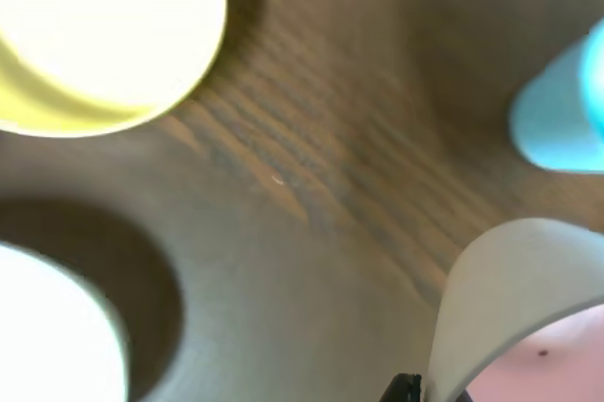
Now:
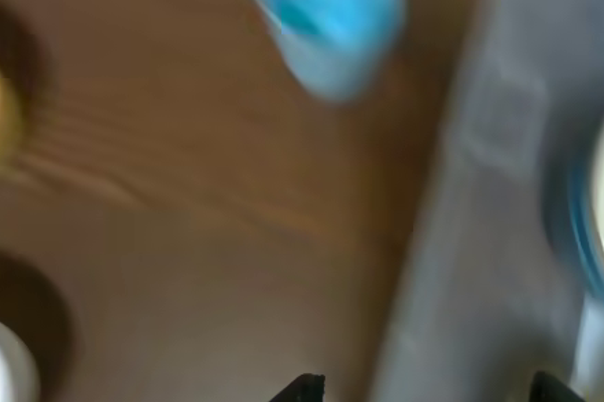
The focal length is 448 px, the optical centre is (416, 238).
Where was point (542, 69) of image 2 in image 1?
out of view
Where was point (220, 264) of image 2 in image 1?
[360, 309]
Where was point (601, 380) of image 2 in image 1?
out of view
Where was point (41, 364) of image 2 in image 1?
[130, 360]
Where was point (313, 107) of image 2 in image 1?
[513, 169]
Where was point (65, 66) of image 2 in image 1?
[276, 17]
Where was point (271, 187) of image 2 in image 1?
[441, 242]
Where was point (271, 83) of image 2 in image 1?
[482, 125]
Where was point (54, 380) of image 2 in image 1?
[137, 383]
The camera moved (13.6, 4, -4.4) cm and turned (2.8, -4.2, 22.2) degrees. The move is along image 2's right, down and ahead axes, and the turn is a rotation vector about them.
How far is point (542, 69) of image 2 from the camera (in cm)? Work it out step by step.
Match in image 1: out of view, so can't triangulate
Depth ≈ 36.1 cm
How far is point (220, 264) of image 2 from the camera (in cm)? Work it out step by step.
Match in image 1: (360, 309)
Lens distortion: small
With the camera's turn undone = (360, 309) rotated by (-2.8, 4.2, -22.2) degrees = (427, 341)
Parallax in x = 427 - 220 = 207 px
Pixels from centre = 427 - 416 = 11 px
Depth = (focal length × move right - pixels from centre × move ahead) / parallax = (448 × 13.6 - 11 × (-4.4)) / 207 = (6092.8 - (-48.4)) / 207 = 6141.2 / 207 = 29.7 cm
